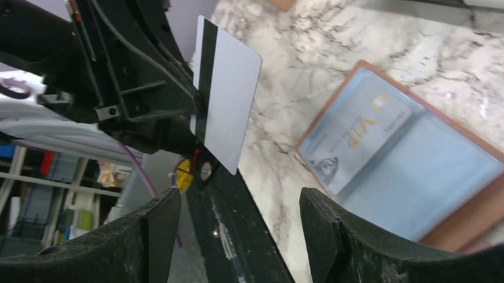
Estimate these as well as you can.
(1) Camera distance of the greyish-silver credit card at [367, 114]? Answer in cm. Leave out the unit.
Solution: 22.6
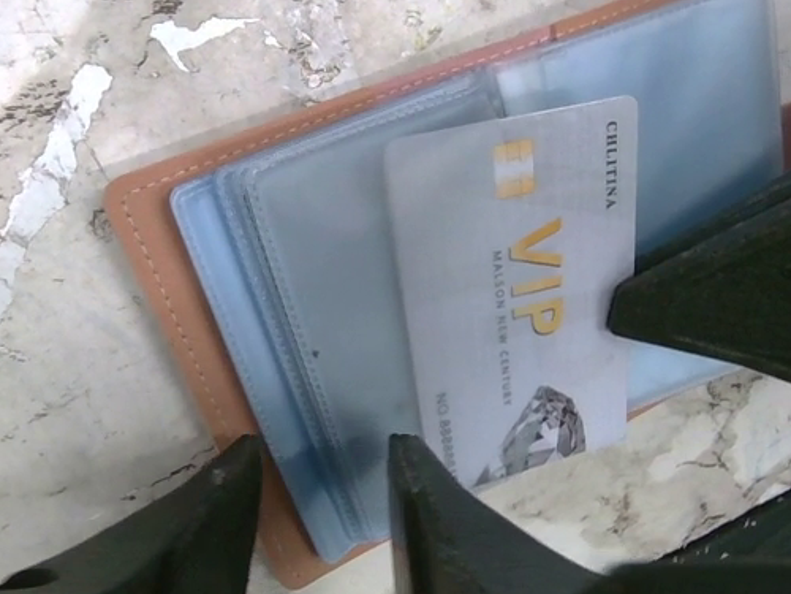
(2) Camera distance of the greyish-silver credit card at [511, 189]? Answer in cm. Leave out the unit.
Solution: 14.4
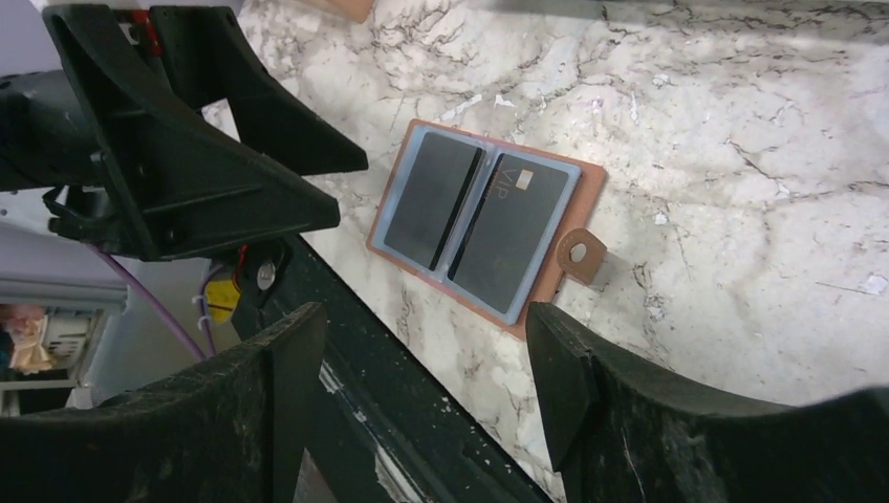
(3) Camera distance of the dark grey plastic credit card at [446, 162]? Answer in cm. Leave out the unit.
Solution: 30.5
